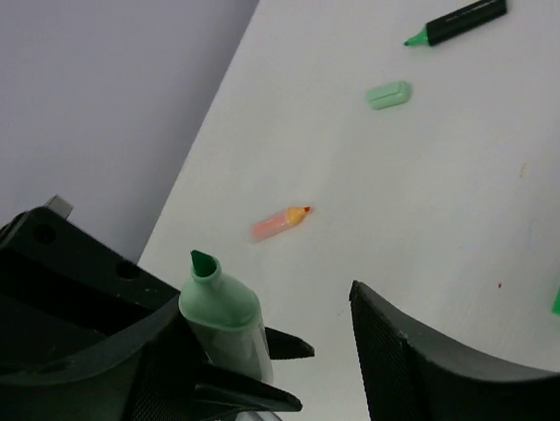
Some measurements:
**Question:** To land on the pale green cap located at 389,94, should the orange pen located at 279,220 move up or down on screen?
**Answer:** Up.

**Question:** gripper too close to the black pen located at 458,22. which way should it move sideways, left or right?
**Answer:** Left.

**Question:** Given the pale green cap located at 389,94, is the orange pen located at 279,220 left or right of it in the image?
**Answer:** Left.

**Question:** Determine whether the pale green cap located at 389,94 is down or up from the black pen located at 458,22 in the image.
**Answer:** Down.

